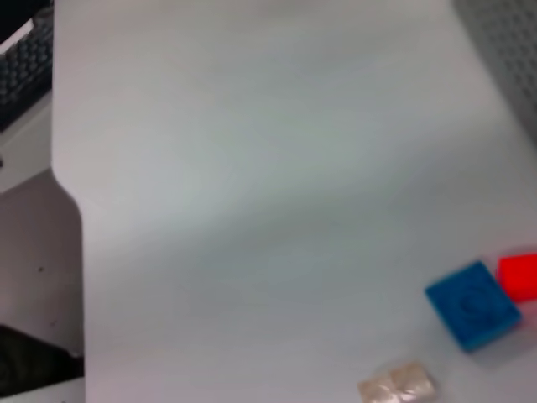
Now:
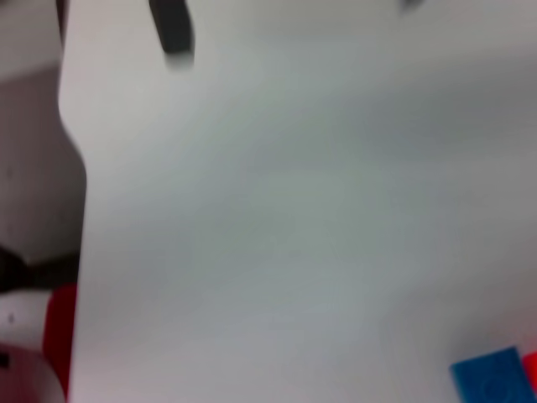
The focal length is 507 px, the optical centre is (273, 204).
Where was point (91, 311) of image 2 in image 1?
[101, 322]
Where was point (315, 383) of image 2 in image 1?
[309, 338]
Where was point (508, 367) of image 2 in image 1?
[479, 279]
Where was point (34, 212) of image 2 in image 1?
[72, 303]
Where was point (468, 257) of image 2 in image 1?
[427, 196]
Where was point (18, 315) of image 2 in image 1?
out of view
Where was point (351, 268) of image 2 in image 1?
[324, 231]
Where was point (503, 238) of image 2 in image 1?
[454, 173]
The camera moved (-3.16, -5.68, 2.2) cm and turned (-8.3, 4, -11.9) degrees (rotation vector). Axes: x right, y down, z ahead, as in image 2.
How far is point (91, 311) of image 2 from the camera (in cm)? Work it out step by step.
Same point in image 1: (101, 322)
Lens distortion: small
Corrected for the turn = (101, 322) rotated by (8.3, -4, 11.9) degrees = (51, 208)
Disparity in y = 208 − 311 = -103 px
Pixels from centre = 208 − 204 = 4 px
Depth = (focal length × move down − pixels from centre × move ahead) ÷ disparity = (507 × (-5.68) − 4 × 2.2) ÷ (-103) = (-2879.76 − 8.8) ÷ (-103) = -2888.56 ÷ (-103) = 28.0 cm
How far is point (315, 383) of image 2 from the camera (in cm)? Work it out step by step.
Same point in image 1: (309, 338)
Lens distortion: small
Corrected for the turn = (309, 338) rotated by (8.3, -4, 11.9) degrees = (253, 263)
Disparity in y = 263 − 383 = -120 px
Pixels from centre = 263 − 204 = 59 px
Depth = (focal length × move down − pixels from centre × move ahead) ÷ disparity = (507 × (-5.68) − 59 × 2.2) ÷ (-120) = (-2879.76 − 129.8) ÷ (-120) = -3009.56 ÷ (-120) = 25.1 cm
